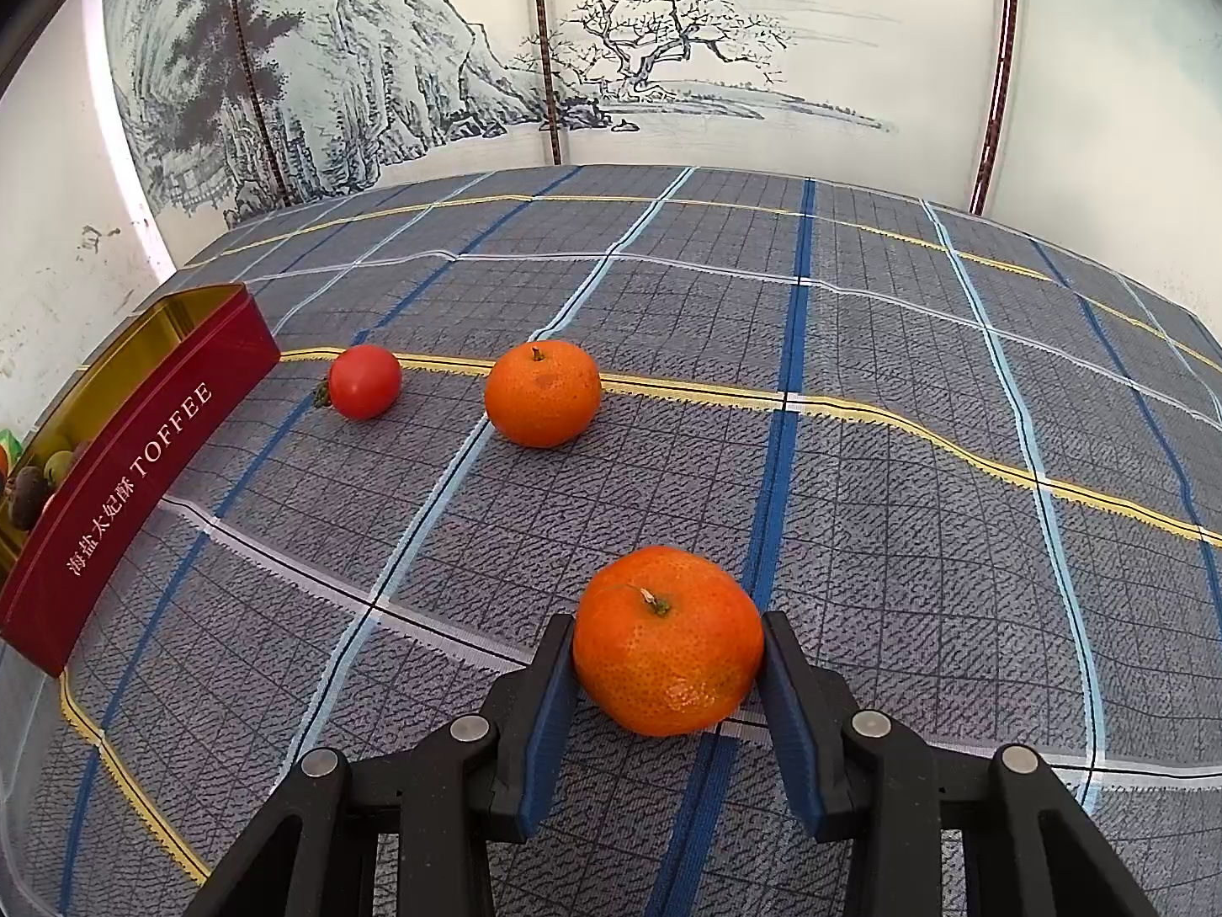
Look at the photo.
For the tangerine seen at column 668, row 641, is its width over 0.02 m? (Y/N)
Y
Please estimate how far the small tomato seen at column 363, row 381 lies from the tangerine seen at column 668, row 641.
~0.157 m
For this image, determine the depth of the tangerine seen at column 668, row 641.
~0.095 m
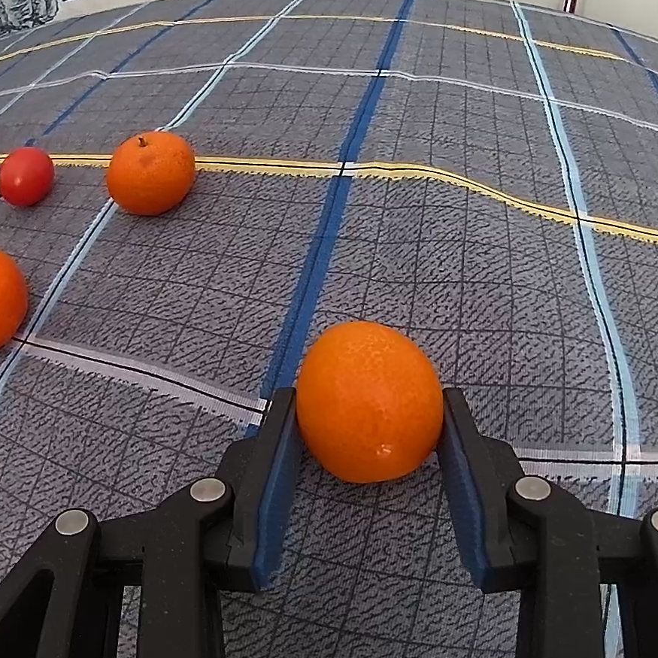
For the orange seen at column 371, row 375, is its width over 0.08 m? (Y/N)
N
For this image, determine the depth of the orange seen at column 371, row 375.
~0.100 m
